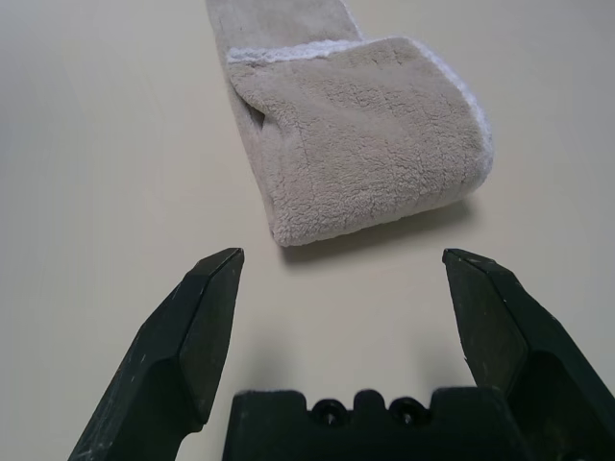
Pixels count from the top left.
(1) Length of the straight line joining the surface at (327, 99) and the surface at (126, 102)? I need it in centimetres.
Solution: Just about 12.5 centimetres.
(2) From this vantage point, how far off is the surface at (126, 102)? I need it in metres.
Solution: Close to 0.214 metres.
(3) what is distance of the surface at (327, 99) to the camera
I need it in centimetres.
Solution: 15.9 centimetres from the camera.
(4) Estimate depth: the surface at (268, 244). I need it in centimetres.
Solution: About 18.4 centimetres from the camera.
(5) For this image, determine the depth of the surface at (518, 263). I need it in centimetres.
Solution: It's about 18.9 centimetres away.
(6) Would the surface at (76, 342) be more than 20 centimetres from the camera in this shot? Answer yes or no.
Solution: no
